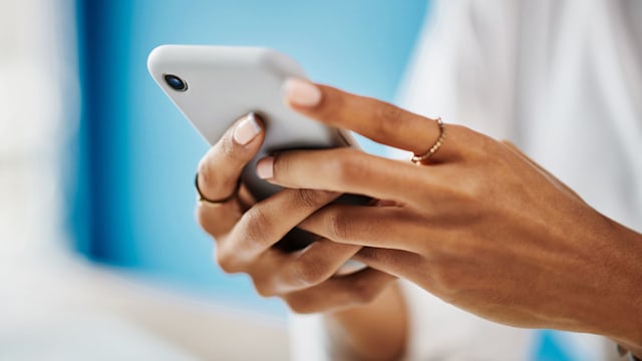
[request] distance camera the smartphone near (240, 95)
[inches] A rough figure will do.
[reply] The depth is 16 inches.
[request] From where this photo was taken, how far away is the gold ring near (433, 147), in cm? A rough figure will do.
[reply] It's roughly 40 centimeters from the lens.
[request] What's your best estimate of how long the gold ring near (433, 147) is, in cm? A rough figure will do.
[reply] About 2 centimeters.
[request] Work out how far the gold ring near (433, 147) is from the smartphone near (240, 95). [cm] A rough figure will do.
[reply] Close to 9 centimeters.
